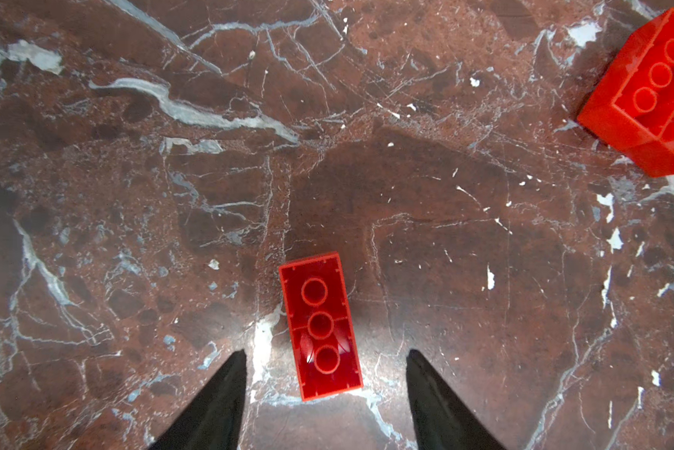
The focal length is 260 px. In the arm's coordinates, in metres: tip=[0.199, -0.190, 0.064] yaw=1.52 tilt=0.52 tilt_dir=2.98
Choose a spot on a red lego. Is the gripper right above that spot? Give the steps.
Red lego: at (312, 278)
Spot straight below the gripper: (320, 329)
Error right in the picture ≈ -0.004 m
Error up in the picture ≈ 0.024 m
Picture right, in the arm's axes = (cos(yaw), sin(yaw)) = (cos(1.52), sin(1.52)) = (0.051, 0.999)
Picture up, in the arm's axes = (-sin(yaw), cos(yaw)) = (-0.999, 0.051)
Move = error right × picture right + error up × picture up = -0.004 × (0.051, 0.999) + 0.024 × (-0.999, 0.051) = (-0.024, -0.003) m
Target = tip + move = (0.199, -0.190) + (-0.024, -0.003) = (0.175, -0.193) m
Length of the move = √((-0.024)² + (-0.003)²) = 0.024 m
Lined up (within 0.02 m)? 0.024 ≥ 0.02, so no
